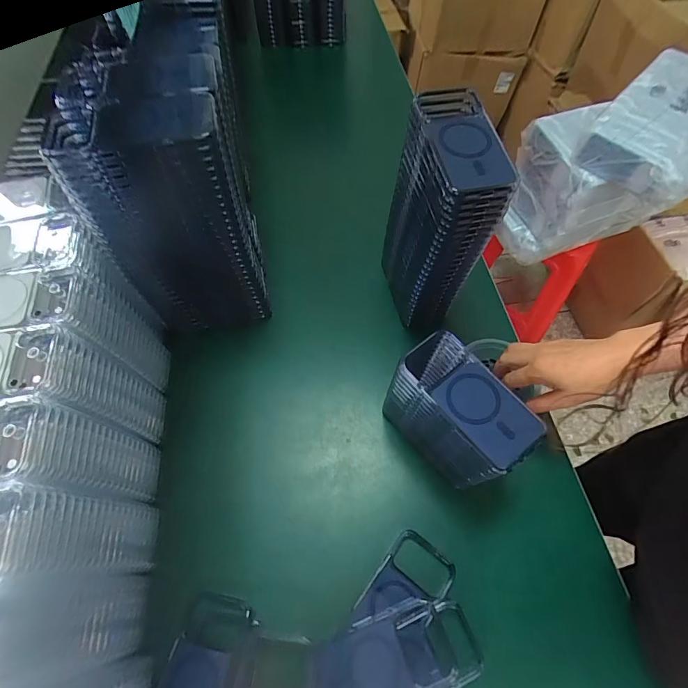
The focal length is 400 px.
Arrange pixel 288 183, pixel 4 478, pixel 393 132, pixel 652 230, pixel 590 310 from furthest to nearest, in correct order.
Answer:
pixel 590 310, pixel 652 230, pixel 288 183, pixel 393 132, pixel 4 478

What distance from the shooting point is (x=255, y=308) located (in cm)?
64.0

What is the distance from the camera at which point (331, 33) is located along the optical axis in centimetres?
105.0

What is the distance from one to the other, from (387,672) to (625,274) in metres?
1.46

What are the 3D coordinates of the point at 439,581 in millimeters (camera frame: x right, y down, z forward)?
(110, 272, 457)

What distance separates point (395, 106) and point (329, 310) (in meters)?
0.52

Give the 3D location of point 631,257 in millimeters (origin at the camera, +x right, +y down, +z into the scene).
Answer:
(948, -286, 1310)

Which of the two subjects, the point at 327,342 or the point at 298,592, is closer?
the point at 298,592

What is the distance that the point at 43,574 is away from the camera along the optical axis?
0.33 metres

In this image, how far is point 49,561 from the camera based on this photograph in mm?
340

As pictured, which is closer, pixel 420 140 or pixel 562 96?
pixel 420 140

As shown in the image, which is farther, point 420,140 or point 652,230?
point 652,230

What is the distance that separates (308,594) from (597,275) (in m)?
1.41

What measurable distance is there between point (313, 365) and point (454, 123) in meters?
0.38

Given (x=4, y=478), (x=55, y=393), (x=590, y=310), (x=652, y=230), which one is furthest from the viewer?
(x=590, y=310)

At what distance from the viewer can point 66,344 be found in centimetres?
39.9

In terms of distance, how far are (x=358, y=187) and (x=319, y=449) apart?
809 mm

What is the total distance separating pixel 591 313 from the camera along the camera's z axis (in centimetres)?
151.4

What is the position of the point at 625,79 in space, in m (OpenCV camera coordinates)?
(0.966, -0.906, 1.364)

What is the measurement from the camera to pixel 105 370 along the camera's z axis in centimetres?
46.0

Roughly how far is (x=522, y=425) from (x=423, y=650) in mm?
258

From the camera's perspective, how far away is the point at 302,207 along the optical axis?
45.51 inches

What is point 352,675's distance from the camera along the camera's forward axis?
40.4cm
